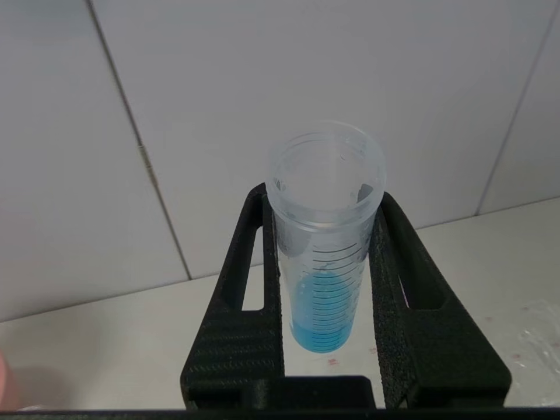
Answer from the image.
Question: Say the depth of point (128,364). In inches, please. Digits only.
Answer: 16.0

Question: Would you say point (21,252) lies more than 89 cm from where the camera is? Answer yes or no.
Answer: no

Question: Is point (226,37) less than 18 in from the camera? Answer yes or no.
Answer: yes

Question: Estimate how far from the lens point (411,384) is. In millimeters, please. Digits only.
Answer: 66

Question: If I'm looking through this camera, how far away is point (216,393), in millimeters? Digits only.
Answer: 66

